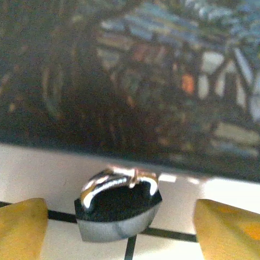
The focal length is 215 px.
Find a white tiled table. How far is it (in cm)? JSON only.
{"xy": [10, 168], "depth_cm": 9.5}
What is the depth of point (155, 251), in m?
0.10
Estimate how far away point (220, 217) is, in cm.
7.3
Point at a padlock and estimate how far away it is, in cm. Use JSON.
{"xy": [115, 222], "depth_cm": 8.0}
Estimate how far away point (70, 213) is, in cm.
9.8
